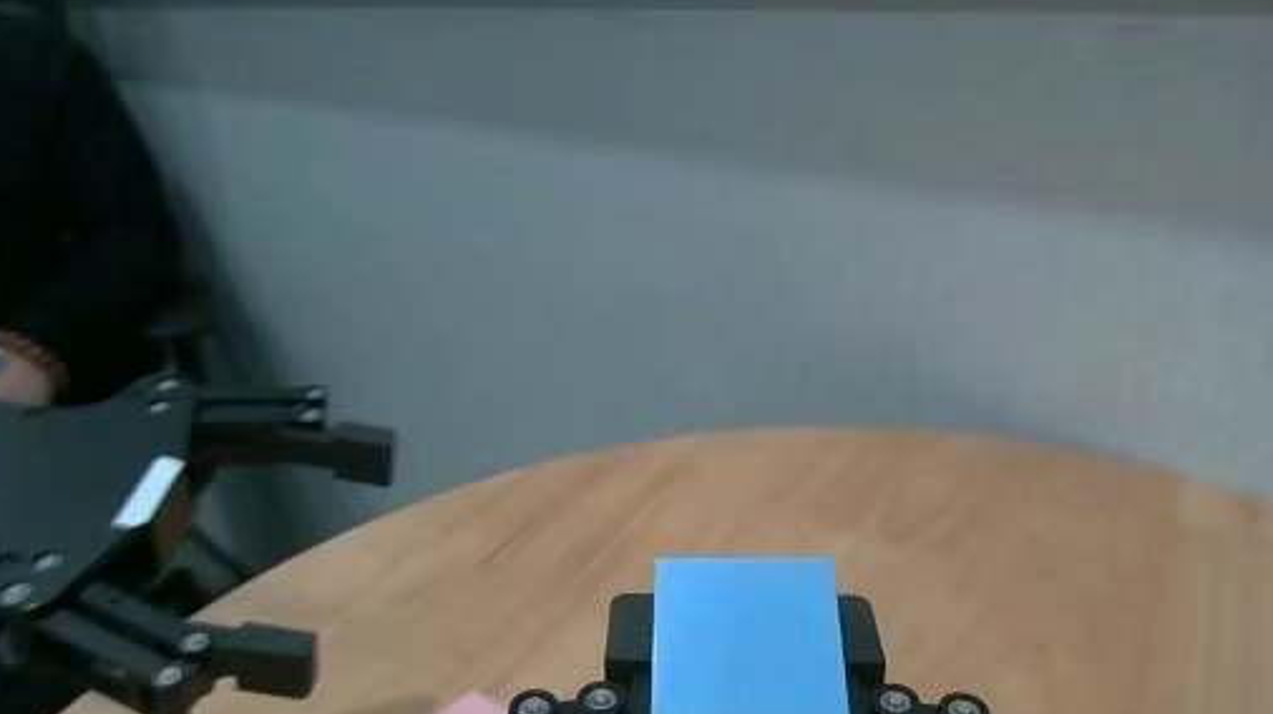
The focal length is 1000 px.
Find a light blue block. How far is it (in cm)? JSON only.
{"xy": [750, 675], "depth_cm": 13.9}
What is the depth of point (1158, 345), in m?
0.46
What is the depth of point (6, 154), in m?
1.14
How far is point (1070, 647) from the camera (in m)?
0.37
